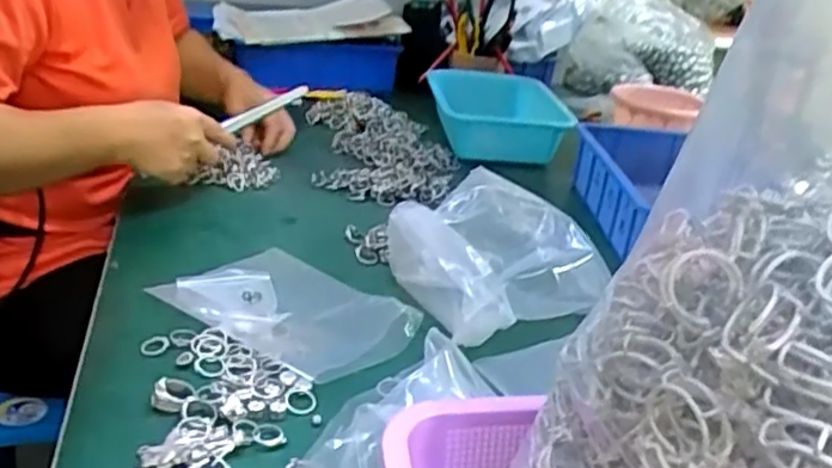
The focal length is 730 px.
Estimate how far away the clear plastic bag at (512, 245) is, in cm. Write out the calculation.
Edges: (410, 294), (573, 220)
Actual span ≈ 16.3 cm
Apparent span = √((573 - 410)² + (294 - 220)²) = 179 px
Depth = focal length · actual span / apparent span = 730 · 16.3 / 179 = 66.5 cm
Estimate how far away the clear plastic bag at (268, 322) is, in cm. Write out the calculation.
Edges: (145, 289), (421, 321)
Actual span ≈ 23.7 cm
Apparent span = √((421 - 145)² + (321 - 289)²) = 278 px
Depth = focal length · actual span / apparent span = 730 · 23.7 / 278 = 62.2 cm
